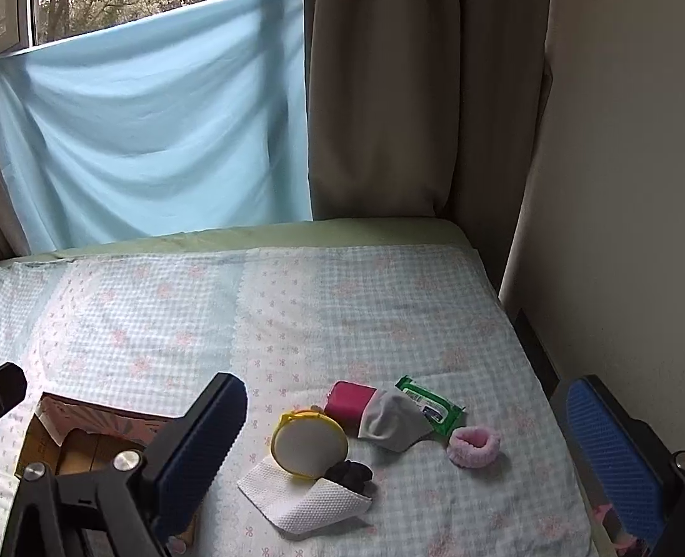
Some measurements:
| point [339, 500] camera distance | 44.7cm |
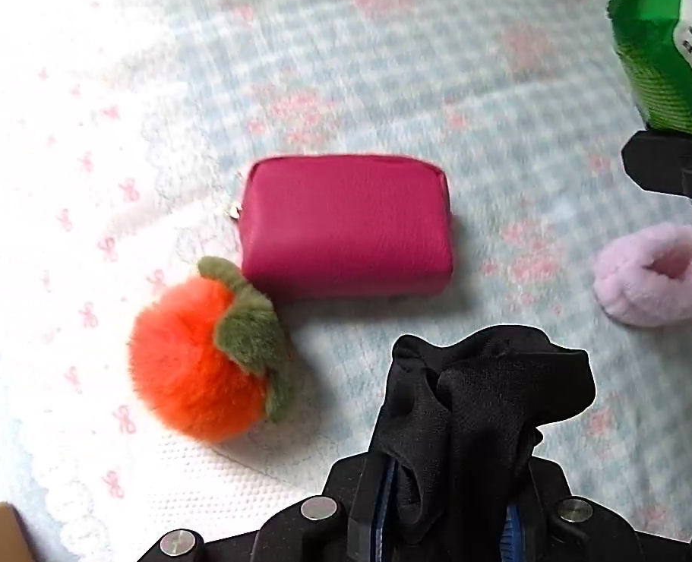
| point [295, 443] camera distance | 22.9cm |
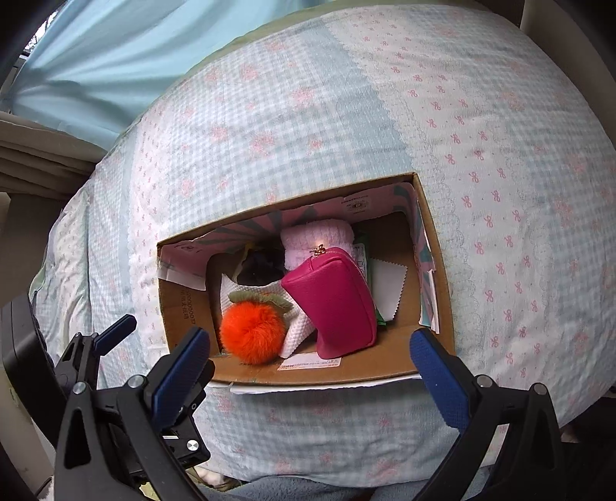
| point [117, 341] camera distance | 16.2cm |
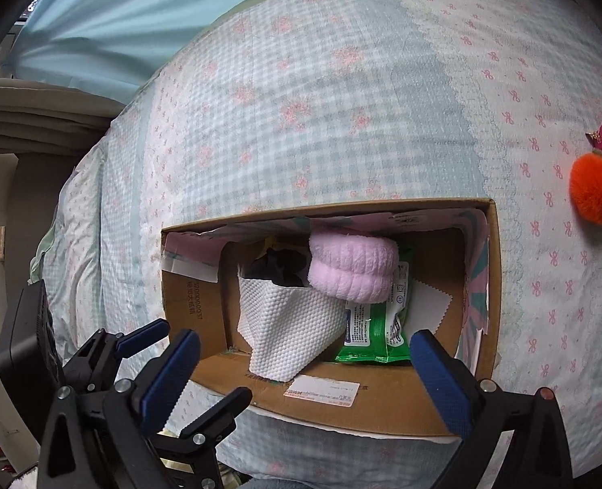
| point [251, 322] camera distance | 26.1cm |
